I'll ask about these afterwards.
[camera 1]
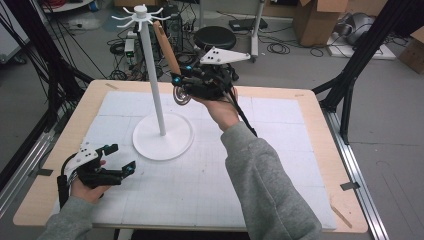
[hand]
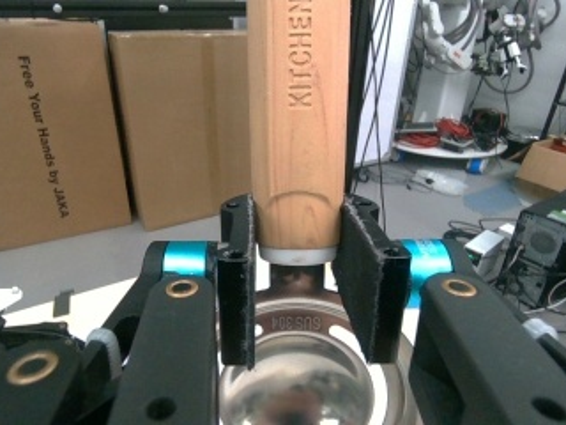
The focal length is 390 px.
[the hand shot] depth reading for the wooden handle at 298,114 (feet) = 0.3
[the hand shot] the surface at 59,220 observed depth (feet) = 5.8
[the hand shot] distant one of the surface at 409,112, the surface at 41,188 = surface at 409,112
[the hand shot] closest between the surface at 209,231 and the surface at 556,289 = surface at 556,289
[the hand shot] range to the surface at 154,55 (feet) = 5.3
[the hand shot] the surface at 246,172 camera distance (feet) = 6.9
